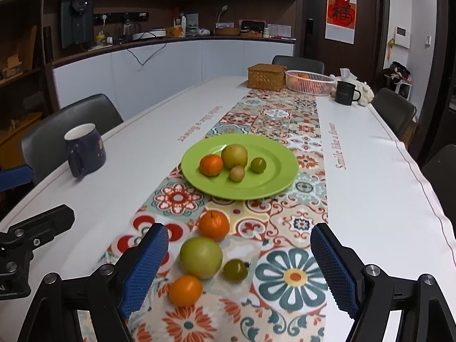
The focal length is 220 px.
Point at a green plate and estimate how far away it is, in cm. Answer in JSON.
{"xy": [282, 166], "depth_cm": 41.0}
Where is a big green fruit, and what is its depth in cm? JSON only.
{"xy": [200, 254], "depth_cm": 21.3}
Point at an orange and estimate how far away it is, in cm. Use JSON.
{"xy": [186, 290], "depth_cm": 19.0}
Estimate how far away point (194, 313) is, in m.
0.191
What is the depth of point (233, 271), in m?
0.219
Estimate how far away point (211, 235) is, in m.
0.263
